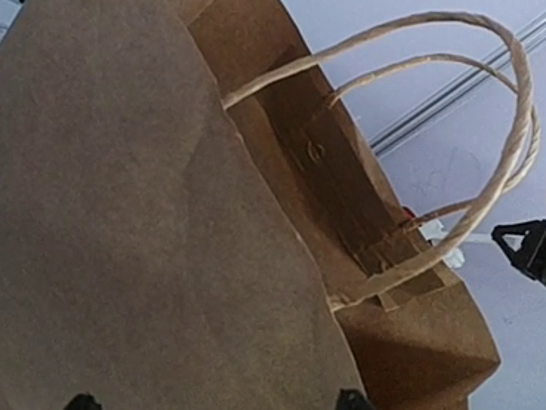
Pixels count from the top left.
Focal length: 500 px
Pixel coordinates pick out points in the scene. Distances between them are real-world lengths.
The Euclidean distance from the point at (499, 302) to the point at (224, 176) measures 82.3cm.
Comparing the point at (443, 105) and the point at (224, 176), the more distant object is the point at (443, 105).
The direct distance between the point at (289, 82) and the point at (271, 387) works out to 16.0cm.
